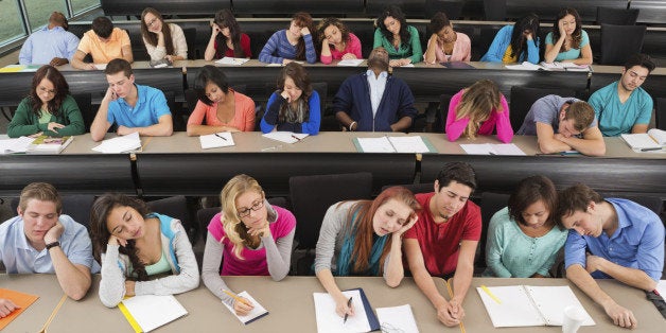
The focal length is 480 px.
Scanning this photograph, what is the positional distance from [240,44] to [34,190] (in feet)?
11.0

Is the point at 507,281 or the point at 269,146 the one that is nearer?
the point at 507,281

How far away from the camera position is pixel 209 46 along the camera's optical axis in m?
5.09

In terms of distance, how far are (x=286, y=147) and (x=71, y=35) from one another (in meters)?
3.31

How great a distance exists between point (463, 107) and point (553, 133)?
0.65 m

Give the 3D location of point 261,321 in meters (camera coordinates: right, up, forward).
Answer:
(-0.30, -0.64, 2.01)

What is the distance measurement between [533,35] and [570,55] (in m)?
0.50

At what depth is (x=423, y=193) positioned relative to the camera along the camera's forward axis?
266cm

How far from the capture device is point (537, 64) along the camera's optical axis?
503cm

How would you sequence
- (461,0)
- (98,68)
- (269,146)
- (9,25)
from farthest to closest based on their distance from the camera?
(9,25)
(461,0)
(98,68)
(269,146)

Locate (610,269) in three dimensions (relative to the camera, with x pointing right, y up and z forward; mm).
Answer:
(1289, -481, 2252)

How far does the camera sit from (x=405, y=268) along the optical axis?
2379mm

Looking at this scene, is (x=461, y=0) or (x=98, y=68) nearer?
(x=98, y=68)

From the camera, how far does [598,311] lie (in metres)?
2.10

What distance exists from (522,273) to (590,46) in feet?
13.6

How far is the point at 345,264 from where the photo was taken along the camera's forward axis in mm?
2471

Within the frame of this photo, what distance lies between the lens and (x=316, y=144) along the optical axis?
352 centimetres

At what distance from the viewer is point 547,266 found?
8.44 feet

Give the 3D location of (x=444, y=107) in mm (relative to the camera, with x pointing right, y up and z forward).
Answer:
(926, 487, 4008)

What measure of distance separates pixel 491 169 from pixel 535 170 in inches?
10.6

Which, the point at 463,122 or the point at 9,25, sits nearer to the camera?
the point at 463,122

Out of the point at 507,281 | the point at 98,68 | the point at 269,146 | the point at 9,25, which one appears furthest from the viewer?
the point at 9,25

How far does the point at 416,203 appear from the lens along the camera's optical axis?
226 centimetres
